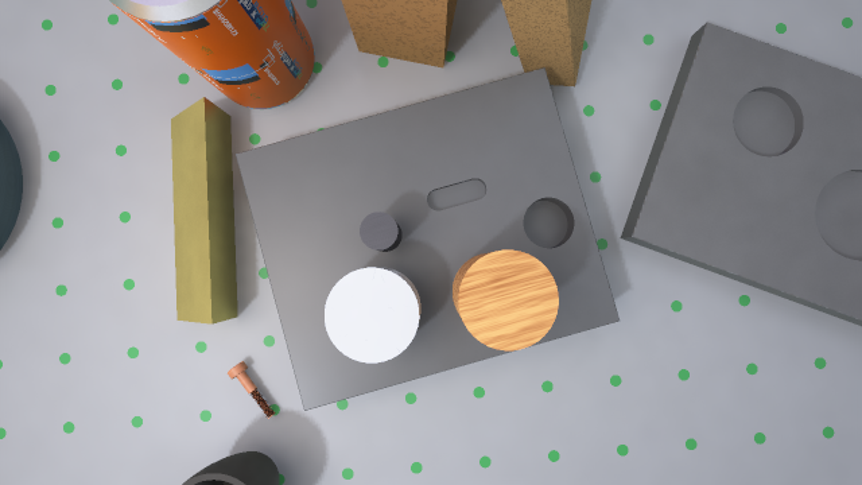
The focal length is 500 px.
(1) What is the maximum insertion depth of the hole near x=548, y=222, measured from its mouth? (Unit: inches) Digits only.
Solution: 0.5
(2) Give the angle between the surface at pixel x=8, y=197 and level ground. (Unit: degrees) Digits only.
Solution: 80
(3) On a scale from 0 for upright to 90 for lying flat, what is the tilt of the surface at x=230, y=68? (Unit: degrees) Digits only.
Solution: 0
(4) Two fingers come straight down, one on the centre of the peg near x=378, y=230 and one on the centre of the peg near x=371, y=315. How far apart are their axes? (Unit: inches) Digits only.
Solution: 1.6
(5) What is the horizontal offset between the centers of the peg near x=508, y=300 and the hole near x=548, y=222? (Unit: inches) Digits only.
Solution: 1.9
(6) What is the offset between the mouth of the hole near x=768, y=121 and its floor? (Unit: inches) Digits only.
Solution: 0.3
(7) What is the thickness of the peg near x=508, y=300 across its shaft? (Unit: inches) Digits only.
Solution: 1.7
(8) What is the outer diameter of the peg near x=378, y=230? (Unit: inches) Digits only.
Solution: 0.7
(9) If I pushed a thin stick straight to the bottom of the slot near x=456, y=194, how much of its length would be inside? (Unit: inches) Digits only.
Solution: 0.2
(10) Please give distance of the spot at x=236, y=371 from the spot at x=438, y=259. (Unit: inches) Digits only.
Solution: 5.6
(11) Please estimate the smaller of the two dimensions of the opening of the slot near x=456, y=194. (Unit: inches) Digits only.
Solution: 0.5
